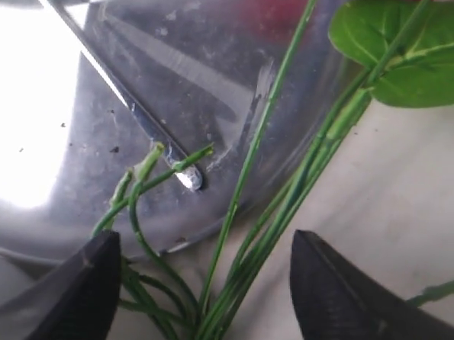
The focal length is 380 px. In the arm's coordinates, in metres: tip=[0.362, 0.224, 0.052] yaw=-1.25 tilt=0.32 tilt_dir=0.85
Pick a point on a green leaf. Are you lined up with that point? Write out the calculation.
Green leaf: pixel (417, 78)
Where the gripper would land: (229, 208)
Gap right in the image: about 0.072 m
Gap up in the image: about 0.061 m
Image right, in the arm's axes = (cos(yaw), sin(yaw)) = (cos(-1.25), sin(-1.25)) = (0.315, -0.949)
Image up, in the arm's axes = (-sin(yaw), cos(yaw)) = (0.949, 0.315)
Move = gap right * image right + gap up * image up = 0.072 * (0.315, -0.949) + 0.061 * (0.949, 0.315) = (0.081, -0.049) m
New position = tip + move = (0.362, 0.224) + (0.081, -0.049) = (0.443, 0.175) m
Distance to move = sqrt(0.081^2 + (-0.049)^2) = 0.095 m
Lined up (within 0.02 m)? 0.095 >= 0.02, so no
